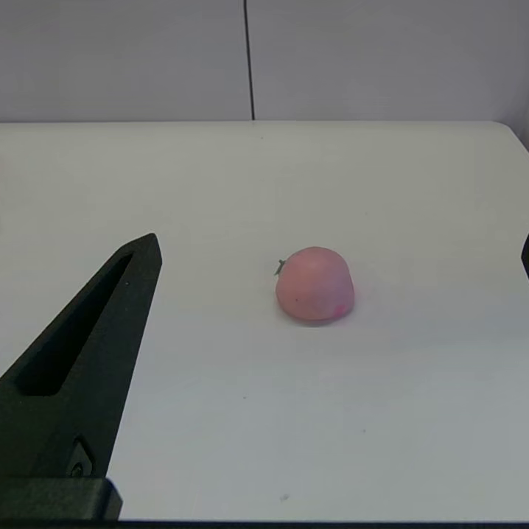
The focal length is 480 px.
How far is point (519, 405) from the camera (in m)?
0.309
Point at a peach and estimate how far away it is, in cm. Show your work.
Location: (314, 284)
Endpoints: (275, 295), (351, 277)
Apparent size = √((351 - 275)² + (295 - 277)²) = 78 px
True size ≈ 5.8 cm
Depth = focal length × true size / apparent size = 480 × 5.8 / 78 = 35.7 cm
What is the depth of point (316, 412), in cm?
30.9
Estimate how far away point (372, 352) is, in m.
0.347
